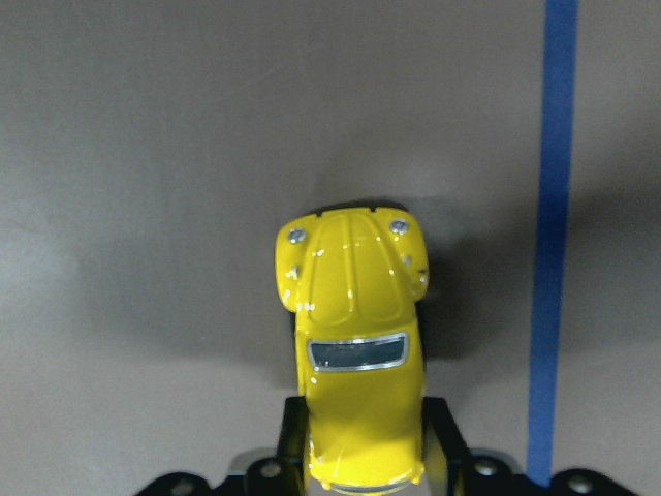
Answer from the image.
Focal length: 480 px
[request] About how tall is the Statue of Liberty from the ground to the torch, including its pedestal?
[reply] about 93 metres
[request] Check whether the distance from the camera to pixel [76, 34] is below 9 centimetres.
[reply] no
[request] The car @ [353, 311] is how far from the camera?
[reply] 14.6 centimetres
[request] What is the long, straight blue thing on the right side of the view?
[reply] It is a blue stripe running along the surface.
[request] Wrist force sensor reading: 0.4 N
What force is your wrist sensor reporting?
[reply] 0.4 N
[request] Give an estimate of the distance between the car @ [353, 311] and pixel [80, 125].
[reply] 10.6 centimetres
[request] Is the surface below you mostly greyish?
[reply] Yes, it is.
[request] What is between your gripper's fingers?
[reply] a yellow toy car
